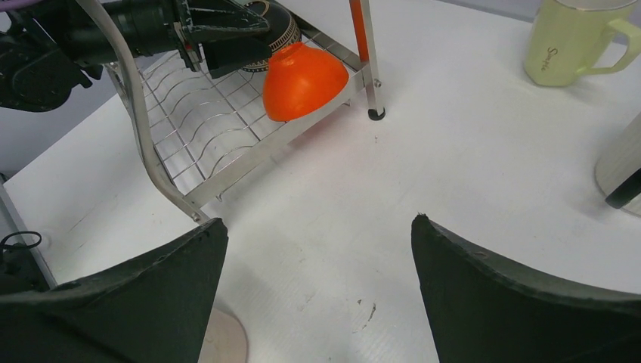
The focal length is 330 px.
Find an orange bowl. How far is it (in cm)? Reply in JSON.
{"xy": [305, 79], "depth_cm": 36.4}
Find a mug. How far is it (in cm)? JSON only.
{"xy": [577, 26], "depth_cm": 32.8}
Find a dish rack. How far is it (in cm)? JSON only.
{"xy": [208, 136], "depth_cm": 43.9}
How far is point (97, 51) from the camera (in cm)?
32.7
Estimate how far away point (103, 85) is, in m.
0.64
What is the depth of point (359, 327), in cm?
32.1
